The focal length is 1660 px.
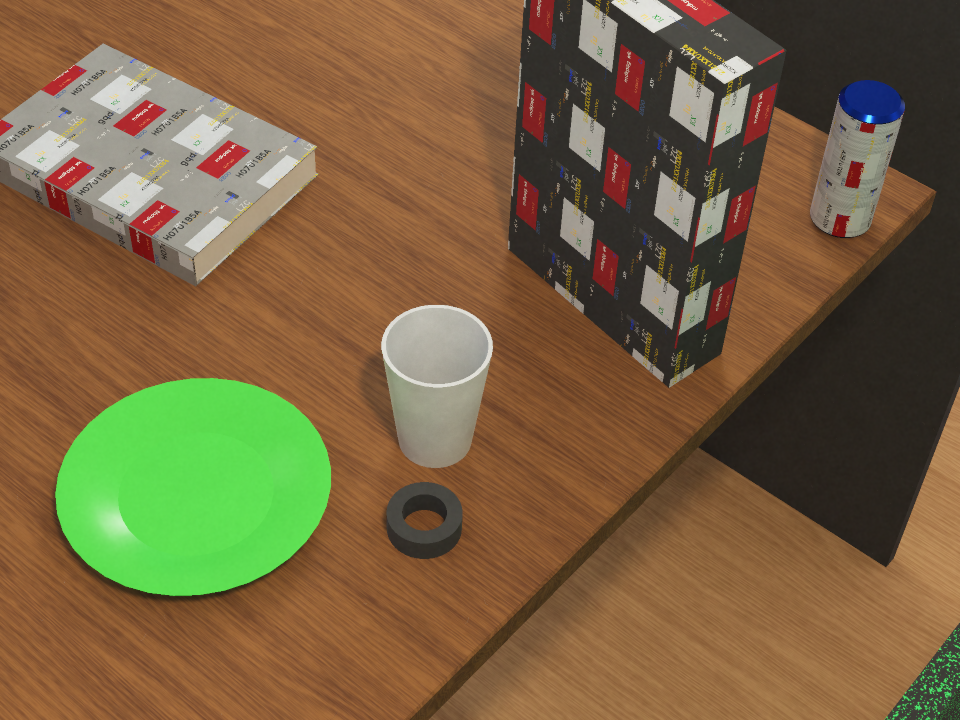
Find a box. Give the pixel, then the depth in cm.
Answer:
(641, 165), 118.1 cm

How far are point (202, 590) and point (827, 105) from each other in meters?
0.997

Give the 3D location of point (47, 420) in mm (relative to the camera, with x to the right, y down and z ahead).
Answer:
(-326, 46, 1250)

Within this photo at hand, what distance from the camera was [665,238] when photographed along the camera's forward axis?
120.0 centimetres

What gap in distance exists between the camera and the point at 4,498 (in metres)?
1.200

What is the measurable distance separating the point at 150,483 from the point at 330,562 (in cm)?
14.9

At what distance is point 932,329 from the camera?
1.911 m

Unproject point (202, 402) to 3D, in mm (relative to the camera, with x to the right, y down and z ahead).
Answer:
(-209, 32, 1250)

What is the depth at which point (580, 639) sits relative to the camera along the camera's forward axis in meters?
2.126

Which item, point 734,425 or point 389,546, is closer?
point 389,546

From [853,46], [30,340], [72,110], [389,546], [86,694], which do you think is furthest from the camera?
[853,46]

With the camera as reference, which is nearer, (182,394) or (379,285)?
(182,394)

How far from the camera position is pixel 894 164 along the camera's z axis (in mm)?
1808

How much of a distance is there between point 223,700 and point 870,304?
3.620 feet

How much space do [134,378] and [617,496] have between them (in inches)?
15.06

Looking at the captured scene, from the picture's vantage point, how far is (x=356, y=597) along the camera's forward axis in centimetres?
115.4

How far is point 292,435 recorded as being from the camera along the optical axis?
1231 millimetres

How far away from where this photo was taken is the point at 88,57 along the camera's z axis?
4.876 ft
